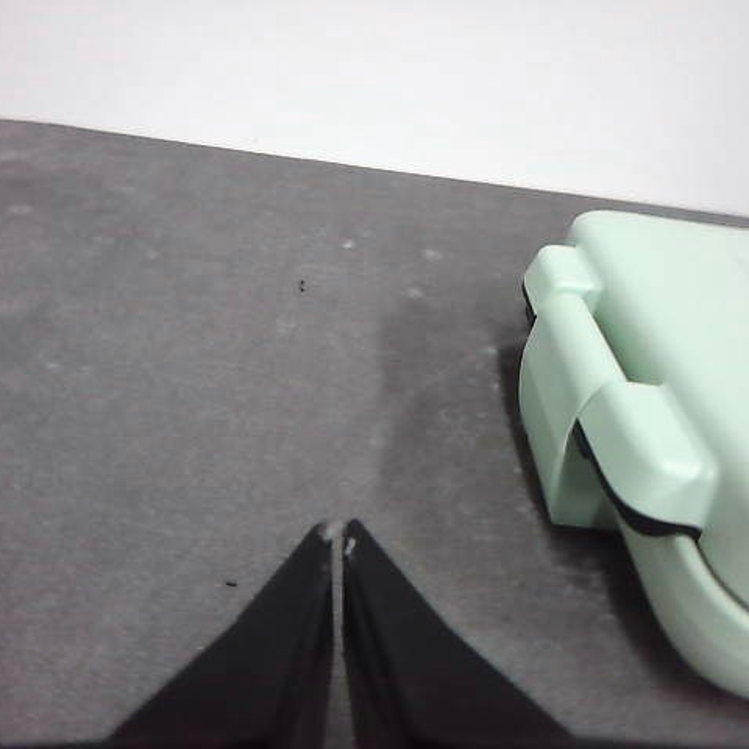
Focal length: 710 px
> how much to nudge the hand left or right for the flat green lidded griddle seen at (701, 423)
Answer in a sentence.
I'd say 11.5 centimetres to the right.
